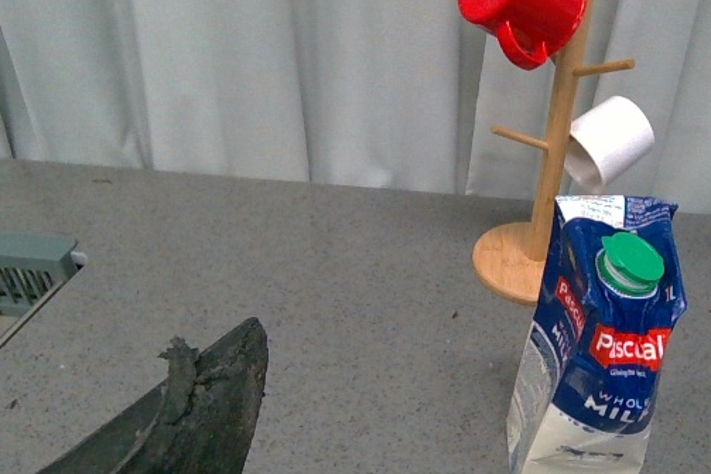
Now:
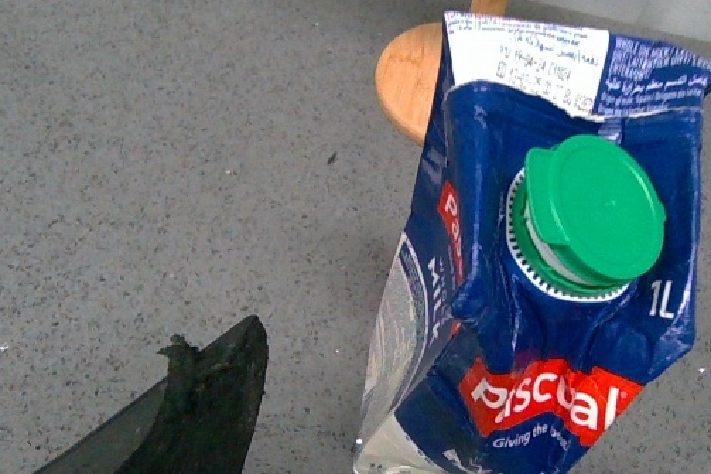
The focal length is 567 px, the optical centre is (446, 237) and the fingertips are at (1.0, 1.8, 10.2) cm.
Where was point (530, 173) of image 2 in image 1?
[604, 243]
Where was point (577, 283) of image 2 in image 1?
[633, 288]
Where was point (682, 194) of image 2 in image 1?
[669, 253]
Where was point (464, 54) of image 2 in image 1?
[566, 209]
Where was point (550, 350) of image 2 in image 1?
[627, 327]
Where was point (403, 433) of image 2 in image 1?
[558, 411]
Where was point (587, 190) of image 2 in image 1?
[627, 248]
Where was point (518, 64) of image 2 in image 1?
[589, 211]
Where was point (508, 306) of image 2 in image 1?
[606, 301]
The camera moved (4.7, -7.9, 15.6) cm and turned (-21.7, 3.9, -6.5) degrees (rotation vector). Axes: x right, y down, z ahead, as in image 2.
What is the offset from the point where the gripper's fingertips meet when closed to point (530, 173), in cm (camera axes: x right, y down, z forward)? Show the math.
Same point in image 1: (604, 243)
Lens distortion: small
Without the rotation = (604, 243) rotated by (21.7, -3.9, 6.5) degrees = (582, 38)
Parallax in y = 38 - 173 = -135 px
Pixels from centre = 38 - 237 = -199 px
Depth = (focal length × move down - pixels from centre × move ahead) / parallax = (567 × (-7.9) - (-199) × 15.6) / (-135) = (-4479.3 - (-3104.4)) / (-135) = -1374.9 / (-135) = 10.2 cm
Right of the camera = (x - centre x) × depth / focal length = (530 - 446) × 10.2 / 567 = 1.5 cm
Down from the camera = (y - centre y) × depth / focal length = (173 - 237) × 10.2 / 567 = -1.2 cm
Offset = (right, down, depth) - fingertips = (1.5, -1.2, 10.2) - (1.0, 1.8, 10.2) = (0.5, -3.0, 0.0) cm
Would closing now pinch that exact spot? no
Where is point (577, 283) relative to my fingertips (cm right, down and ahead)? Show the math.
Same point in image 1: (633, 288)
Lens distortion: small
Without the rotation = (633, 288) rotated by (21.7, -3.9, 6.5) degrees = (601, 89)
Parallax in y = 89 - 283 = -194 px
Pixels from centre = 89 - 237 = -148 px
Depth = (focal length × move down - pixels from centre × move ahead) / parallax = (567 × (-7.9) - (-148) × 15.6) / (-194) = (-4479.3 - (-2308.8)) / (-194) = -2170.5 / (-194) = 11.2 cm
Right of the camera = (x - centre x) × depth / focal length = (577 - 446) × 11.2 / 567 = 2.6 cm
Down from the camera = (y - centre y) × depth / focal length = (283 - 237) × 11.2 / 567 = 0.9 cm
Offset = (right, down, depth) - fingertips = (2.6, 0.9, 11.2) - (1.0, 1.8, 10.2) = (1.6, -0.9, 1.0) cm
Would closing now pinch that exact spot? maybe
